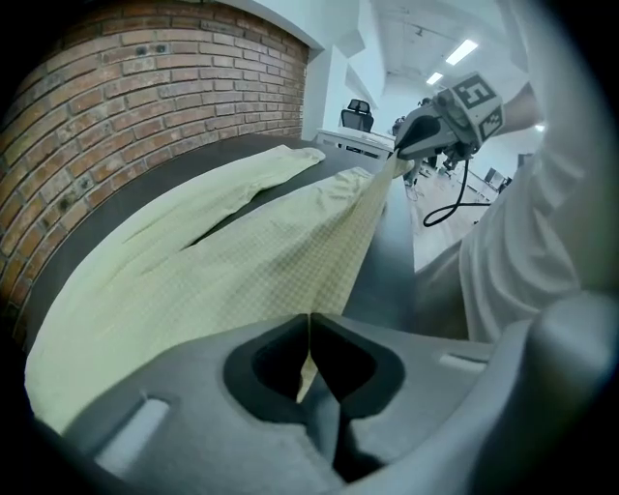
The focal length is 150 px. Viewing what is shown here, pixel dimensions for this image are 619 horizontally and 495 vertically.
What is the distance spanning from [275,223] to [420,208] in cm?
265.6

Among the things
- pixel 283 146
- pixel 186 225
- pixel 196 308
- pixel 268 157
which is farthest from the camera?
pixel 283 146

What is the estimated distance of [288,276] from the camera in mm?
151

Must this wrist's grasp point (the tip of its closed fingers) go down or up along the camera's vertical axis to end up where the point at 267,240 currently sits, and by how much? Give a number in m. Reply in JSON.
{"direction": "up", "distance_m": 0.058}

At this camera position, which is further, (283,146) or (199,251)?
(283,146)

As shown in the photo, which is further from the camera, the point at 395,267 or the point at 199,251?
the point at 395,267

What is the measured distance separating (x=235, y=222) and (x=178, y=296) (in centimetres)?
11.8

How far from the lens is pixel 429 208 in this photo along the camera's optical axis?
6.858ft

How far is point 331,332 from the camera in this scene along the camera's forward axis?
3.21 inches

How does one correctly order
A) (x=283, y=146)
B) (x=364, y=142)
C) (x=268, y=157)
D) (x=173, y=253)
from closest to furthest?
(x=173, y=253)
(x=268, y=157)
(x=283, y=146)
(x=364, y=142)

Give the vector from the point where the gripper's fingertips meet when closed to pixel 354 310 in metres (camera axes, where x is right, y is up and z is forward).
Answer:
(0.037, -0.014, 0.027)

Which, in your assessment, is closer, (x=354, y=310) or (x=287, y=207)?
(x=354, y=310)

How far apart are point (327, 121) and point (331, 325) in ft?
4.873

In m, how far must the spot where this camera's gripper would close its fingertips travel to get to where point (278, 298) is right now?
0.045

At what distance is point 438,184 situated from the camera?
10.465ft

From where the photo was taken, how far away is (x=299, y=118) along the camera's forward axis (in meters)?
0.997

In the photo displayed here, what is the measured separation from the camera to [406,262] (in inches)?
7.38

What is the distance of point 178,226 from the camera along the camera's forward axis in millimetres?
174

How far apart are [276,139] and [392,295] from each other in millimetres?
729

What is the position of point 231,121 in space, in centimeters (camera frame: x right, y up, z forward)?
(-38.7, 61.0, 54.7)

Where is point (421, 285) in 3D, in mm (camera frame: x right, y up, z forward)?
(147, -55, 163)

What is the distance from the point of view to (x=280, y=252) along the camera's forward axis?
16.9cm

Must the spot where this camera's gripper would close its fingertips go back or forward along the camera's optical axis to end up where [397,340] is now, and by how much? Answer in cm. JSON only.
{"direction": "back", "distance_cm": 5.1}

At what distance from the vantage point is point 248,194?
0.794 feet

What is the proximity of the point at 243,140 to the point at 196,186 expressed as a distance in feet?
1.511

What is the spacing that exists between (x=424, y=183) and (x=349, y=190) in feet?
13.416

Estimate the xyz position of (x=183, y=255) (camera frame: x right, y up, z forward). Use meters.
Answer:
(-0.154, -0.014, 0.146)
